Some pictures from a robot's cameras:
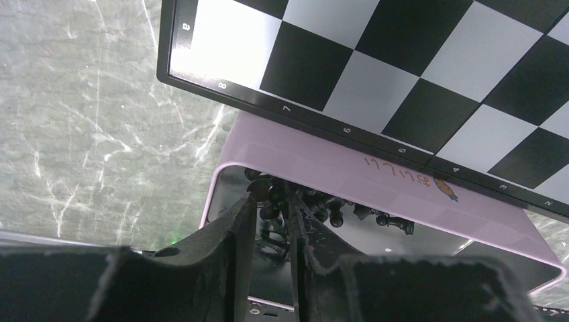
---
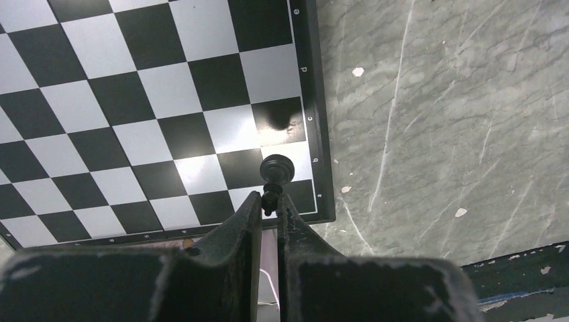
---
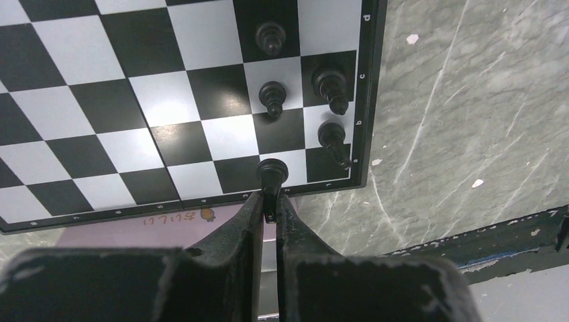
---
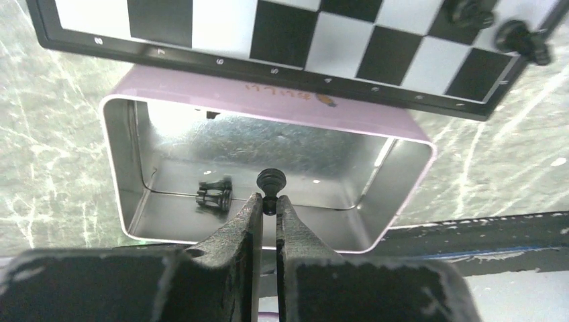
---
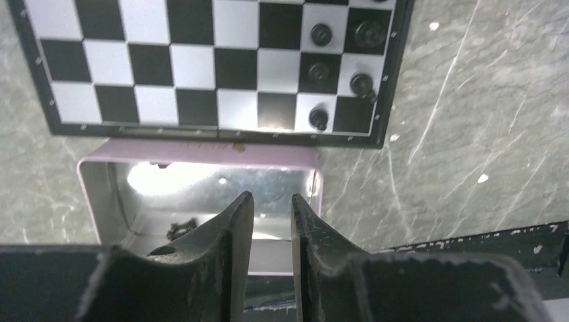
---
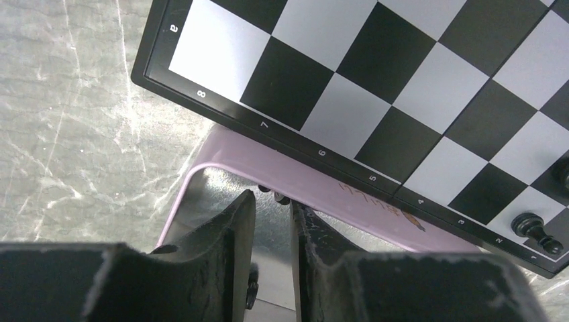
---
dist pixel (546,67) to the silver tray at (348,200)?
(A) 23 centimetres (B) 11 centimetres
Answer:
(B) 11 centimetres
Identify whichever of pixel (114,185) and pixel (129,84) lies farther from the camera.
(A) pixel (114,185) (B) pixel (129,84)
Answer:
(A) pixel (114,185)
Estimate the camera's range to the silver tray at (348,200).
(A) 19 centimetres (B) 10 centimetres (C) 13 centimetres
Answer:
(C) 13 centimetres
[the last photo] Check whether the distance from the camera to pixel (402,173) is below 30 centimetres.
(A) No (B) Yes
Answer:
(B) Yes
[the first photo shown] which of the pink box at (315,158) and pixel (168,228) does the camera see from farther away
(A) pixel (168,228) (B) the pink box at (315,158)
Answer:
(A) pixel (168,228)
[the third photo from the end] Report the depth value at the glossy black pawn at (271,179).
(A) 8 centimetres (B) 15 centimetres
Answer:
(B) 15 centimetres
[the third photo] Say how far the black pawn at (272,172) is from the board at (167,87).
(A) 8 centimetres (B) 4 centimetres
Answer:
(A) 8 centimetres
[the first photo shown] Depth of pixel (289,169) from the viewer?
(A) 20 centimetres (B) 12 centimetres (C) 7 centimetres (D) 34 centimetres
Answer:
(B) 12 centimetres
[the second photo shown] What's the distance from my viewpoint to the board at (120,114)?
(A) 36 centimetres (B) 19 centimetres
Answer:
(B) 19 centimetres
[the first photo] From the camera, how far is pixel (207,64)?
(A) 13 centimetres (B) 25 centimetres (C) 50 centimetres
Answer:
(A) 13 centimetres
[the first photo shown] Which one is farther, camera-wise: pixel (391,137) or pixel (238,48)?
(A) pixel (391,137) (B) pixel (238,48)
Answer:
(A) pixel (391,137)
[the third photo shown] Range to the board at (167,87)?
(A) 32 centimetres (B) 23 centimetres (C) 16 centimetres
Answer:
(C) 16 centimetres
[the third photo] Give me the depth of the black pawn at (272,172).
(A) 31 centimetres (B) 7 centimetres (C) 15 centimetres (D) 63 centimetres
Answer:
(C) 15 centimetres
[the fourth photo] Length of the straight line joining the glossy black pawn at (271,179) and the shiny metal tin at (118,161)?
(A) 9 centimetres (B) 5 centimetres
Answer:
(A) 9 centimetres
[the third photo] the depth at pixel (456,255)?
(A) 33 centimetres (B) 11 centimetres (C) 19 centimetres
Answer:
(A) 33 centimetres
